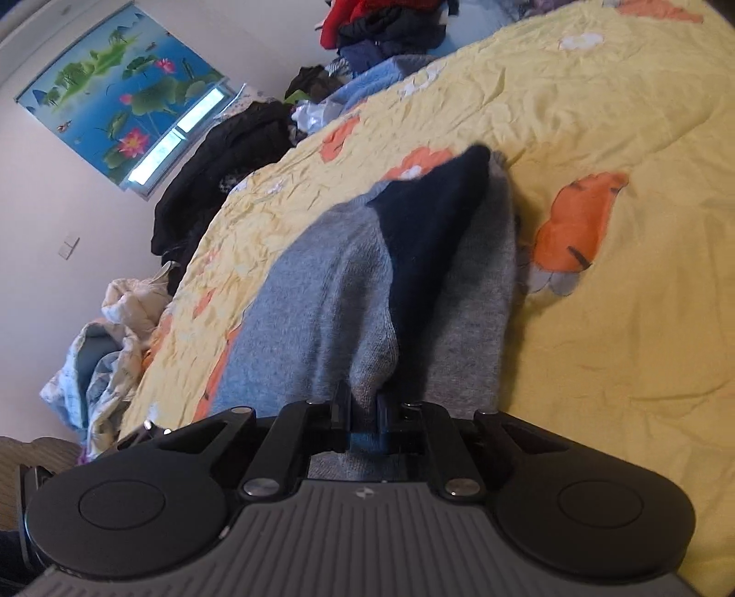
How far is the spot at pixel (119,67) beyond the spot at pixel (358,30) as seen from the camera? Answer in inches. 13 in
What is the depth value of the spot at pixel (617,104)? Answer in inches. 7 in
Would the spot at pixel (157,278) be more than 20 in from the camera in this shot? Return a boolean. True
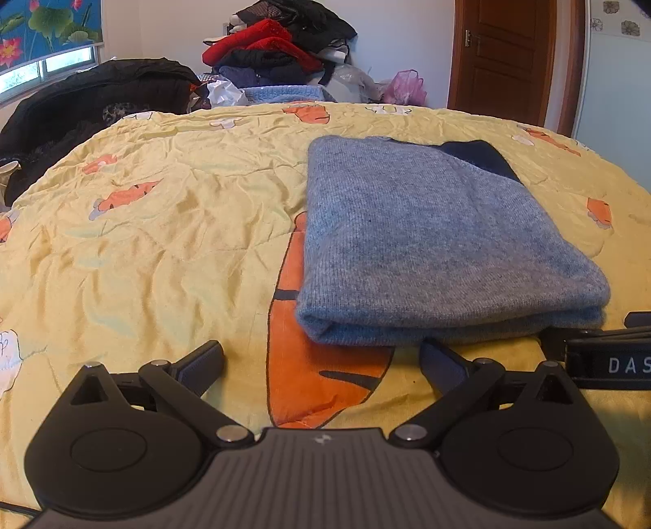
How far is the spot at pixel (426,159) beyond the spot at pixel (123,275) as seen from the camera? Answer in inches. 2 in
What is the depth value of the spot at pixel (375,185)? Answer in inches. 7 in
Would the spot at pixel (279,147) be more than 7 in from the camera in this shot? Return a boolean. True
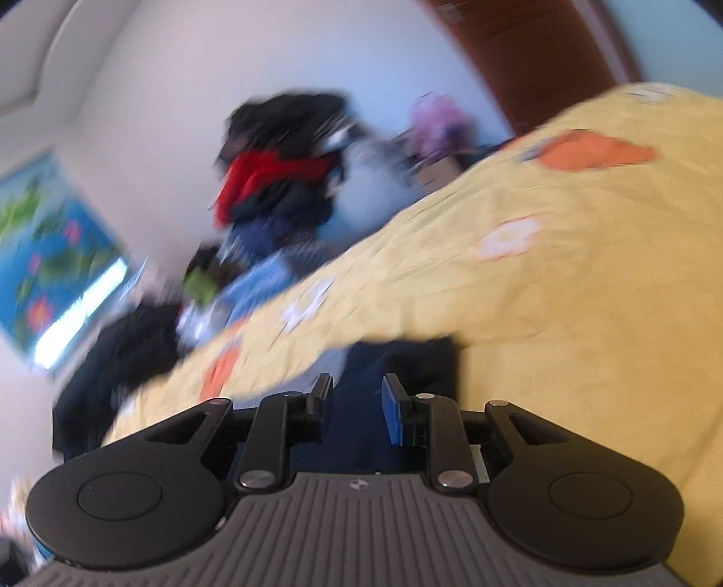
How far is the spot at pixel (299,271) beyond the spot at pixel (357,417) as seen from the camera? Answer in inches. 22 in
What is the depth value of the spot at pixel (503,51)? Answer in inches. 55 in
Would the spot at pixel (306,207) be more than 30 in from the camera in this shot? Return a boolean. True
